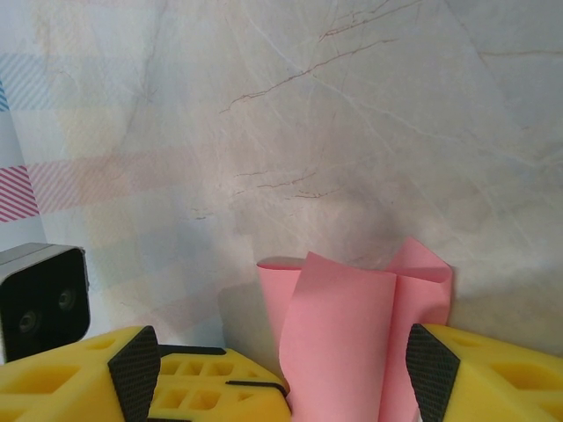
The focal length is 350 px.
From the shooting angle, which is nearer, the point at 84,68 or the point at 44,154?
the point at 84,68

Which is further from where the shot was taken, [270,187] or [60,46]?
[60,46]

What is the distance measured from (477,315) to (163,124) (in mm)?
152

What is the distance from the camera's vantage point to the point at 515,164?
68 millimetres

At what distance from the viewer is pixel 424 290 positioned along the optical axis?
0.288 feet

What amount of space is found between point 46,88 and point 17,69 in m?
0.12

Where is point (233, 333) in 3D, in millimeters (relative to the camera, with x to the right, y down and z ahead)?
(-22, 60, 171)

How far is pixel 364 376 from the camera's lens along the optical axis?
10.4 centimetres

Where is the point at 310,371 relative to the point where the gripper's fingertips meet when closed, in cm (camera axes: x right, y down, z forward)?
(1.0, 1.7, 2.0)

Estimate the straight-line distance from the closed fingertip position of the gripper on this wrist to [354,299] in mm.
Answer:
24

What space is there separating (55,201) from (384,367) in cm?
44.8

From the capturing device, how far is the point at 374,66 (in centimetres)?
8.4

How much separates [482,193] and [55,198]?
1.538 ft

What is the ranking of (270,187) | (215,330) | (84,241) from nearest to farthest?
(270,187) → (215,330) → (84,241)

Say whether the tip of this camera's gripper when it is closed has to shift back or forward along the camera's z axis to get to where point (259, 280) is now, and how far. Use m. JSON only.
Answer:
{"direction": "forward", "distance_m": 0.050}

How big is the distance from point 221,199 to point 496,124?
0.11 meters

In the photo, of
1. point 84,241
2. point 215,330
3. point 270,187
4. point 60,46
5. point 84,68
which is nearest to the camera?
point 270,187

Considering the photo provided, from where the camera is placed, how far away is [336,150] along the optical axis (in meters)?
0.10

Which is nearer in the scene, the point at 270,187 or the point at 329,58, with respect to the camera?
the point at 329,58

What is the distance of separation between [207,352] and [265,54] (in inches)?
5.14

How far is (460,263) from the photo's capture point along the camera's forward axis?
0.264 feet

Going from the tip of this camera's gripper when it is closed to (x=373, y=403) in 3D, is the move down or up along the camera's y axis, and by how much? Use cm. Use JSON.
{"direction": "down", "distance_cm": 2.5}

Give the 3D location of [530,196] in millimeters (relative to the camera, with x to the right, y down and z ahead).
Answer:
(50, -3, 67)

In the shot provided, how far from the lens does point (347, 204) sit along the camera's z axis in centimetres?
10.0

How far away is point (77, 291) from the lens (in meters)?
0.15

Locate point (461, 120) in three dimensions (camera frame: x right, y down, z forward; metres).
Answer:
(0.039, -0.019, 0.073)

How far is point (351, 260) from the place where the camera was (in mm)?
105
